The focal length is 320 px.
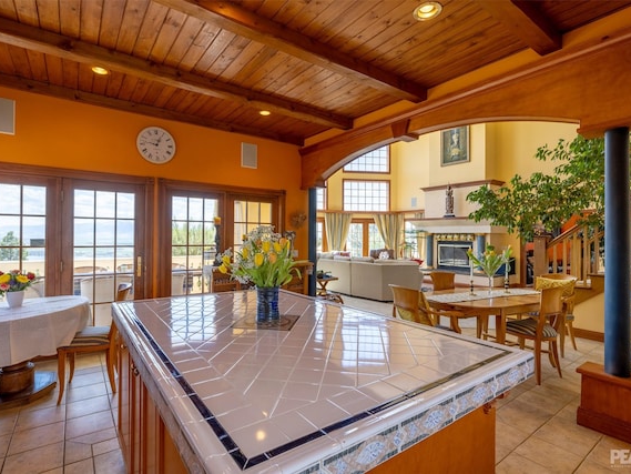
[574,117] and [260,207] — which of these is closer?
[574,117]

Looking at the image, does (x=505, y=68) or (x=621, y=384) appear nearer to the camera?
(x=621, y=384)

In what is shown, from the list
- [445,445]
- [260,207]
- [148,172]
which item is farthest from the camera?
[260,207]

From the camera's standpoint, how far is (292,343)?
1.28 m

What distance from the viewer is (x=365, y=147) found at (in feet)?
13.1

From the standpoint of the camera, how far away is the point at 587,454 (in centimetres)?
202

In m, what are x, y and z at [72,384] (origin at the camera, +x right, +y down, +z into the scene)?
(-2.15, 1.30, 2.76)

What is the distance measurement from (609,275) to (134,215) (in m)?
4.48

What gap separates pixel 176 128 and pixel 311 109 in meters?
1.73

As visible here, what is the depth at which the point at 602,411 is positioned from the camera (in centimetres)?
225

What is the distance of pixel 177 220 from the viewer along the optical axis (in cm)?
411

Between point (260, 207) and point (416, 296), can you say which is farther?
point (260, 207)

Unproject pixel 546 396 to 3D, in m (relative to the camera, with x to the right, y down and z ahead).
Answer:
(1.92, 1.33, 2.75)

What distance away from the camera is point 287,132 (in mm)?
4723

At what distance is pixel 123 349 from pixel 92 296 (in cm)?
232

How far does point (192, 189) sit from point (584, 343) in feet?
17.5

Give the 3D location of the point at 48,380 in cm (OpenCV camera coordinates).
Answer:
(-234, 125, 273)

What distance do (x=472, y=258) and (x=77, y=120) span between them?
14.8ft

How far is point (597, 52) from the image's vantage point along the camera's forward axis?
2138mm

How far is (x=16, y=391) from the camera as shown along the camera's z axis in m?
2.48

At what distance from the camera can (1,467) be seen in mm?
1752

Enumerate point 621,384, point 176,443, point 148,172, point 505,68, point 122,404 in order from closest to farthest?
point 176,443 → point 122,404 → point 621,384 → point 505,68 → point 148,172

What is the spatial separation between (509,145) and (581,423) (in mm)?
8316
